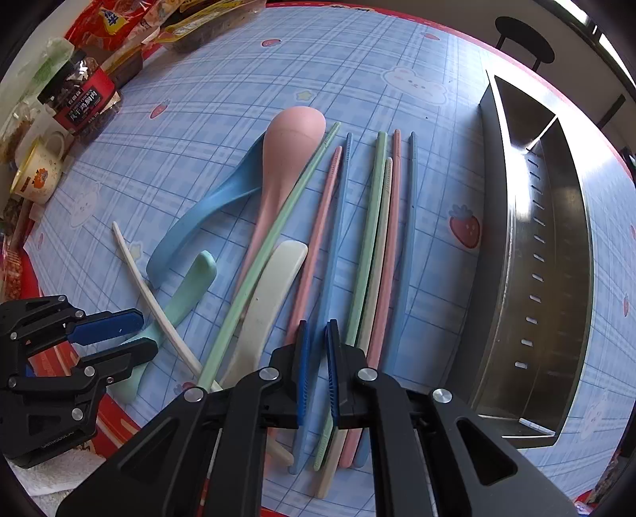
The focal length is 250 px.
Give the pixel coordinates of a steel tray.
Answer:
[556,278]

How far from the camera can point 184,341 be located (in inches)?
5.33

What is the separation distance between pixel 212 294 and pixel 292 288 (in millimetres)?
51

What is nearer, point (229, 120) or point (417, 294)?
point (417, 294)

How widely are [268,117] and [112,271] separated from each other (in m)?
0.183

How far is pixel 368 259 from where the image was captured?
0.439ft

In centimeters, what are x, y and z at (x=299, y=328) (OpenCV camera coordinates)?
(-0.8, 3.1, 11.6)

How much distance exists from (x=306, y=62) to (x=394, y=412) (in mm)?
287

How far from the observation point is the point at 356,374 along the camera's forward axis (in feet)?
0.264

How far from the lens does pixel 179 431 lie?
49 mm

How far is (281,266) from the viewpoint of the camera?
126mm

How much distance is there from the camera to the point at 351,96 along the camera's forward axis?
17.1 cm

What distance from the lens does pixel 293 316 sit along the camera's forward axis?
13.2 cm

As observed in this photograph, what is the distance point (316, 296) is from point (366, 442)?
0.092 m

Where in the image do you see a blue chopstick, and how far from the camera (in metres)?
[338,238], 0.143 metres

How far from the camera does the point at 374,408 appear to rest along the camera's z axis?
0.215ft

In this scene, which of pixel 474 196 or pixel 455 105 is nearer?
pixel 474 196

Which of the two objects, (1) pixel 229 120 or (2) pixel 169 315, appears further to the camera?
(1) pixel 229 120

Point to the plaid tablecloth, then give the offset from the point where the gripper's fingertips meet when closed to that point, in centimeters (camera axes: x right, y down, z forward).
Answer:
(198,138), offset (-10.4, -14.6, 4.4)

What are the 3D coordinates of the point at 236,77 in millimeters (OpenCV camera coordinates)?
(-84, -198, 193)
